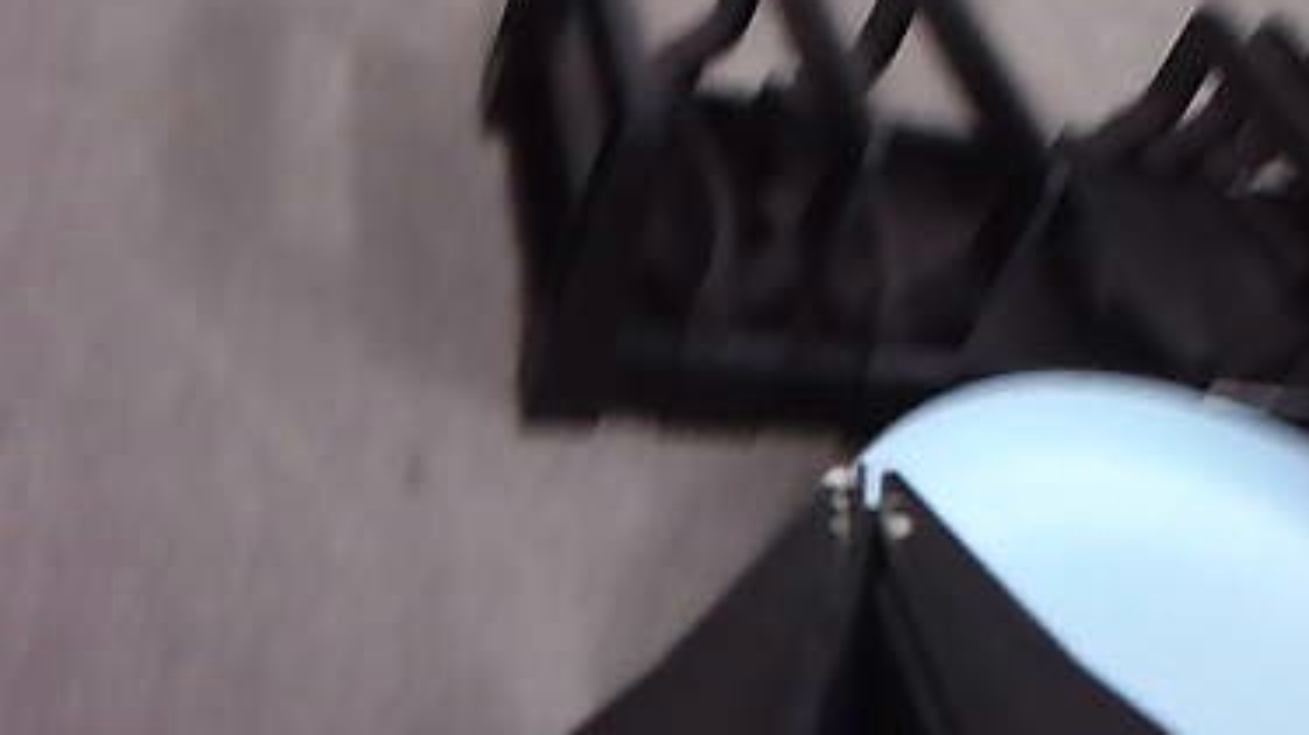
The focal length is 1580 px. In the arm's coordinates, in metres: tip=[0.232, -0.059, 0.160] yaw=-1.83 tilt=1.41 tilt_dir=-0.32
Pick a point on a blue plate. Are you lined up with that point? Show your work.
Blue plate: at (1261, 628)
Where the gripper would land if it went straight down: below the picture
Error right in the picture ≈ 0.145 m
Error up in the picture ≈ 0.174 m
Picture right, in the arm's axes = (cos(yaw), sin(yaw)) = (cos(-1.83), sin(-1.83)) = (-0.256, -0.967)
Picture up, in the arm's axes = (-sin(yaw), cos(yaw)) = (0.967, -0.256)
Move = error right × picture right + error up × picture up = 0.145 × (-0.256, -0.967) + 0.174 × (0.967, -0.256) = (0.131, -0.185) m
New position = tip + move = (0.232, -0.059) + (0.131, -0.185) = (0.363, -0.244) m
Length of the move = √(0.131² + (-0.185)²) = 0.227 m
Lined up (within 0.02 m)? 0.227 ≥ 0.02, so no
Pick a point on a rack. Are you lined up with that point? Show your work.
Rack: at (1121, 222)
Where the gripper would land if it went straight down: below the picture
Error right in the picture ≈ 0.115 m
Error up in the picture ≈ 0.292 m
Picture right, in the arm's axes = (cos(yaw), sin(yaw)) = (cos(-1.83), sin(-1.83)) = (-0.256, -0.967)
Picture up, in the arm's axes = (-sin(yaw), cos(yaw)) = (0.967, -0.256)
Move = error right × picture right + error up × picture up = 0.115 × (-0.256, -0.967) + 0.292 × (0.967, -0.256) = (0.253, -0.186) m
New position = tip + move = (0.232, -0.059) + (0.253, -0.186) = (0.485, -0.245) m
Length of the move = √(0.253² + (-0.186)²) = 0.314 m
Lined up (within 0.02 m)? 0.314 ≥ 0.02, so no
